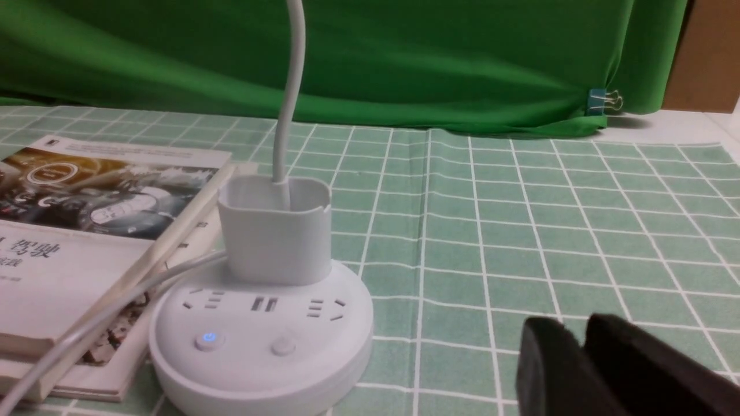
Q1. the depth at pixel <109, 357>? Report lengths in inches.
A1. Around 12.7 inches.

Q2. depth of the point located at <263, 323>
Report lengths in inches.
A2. It's roughly 12.4 inches from the lens.

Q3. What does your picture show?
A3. It shows a round white socket base with an upright holder next to some books on a green checked tablecloth, with dark gripper fingers in the lower right.

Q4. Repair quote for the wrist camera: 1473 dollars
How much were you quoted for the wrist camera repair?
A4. 1473 dollars

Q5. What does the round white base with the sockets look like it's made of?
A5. It looks like it's made of plastic.

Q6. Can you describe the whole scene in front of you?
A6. I see a table covered with a green cloth patterned with white grid lines, with a green fabric backdrop behind it. On the left are some stacked books or magazines beside a round white base that has power sockets, a cup-like holder and a white stem rising out of view. Dark, blurry gripper fingers show at the lower right.

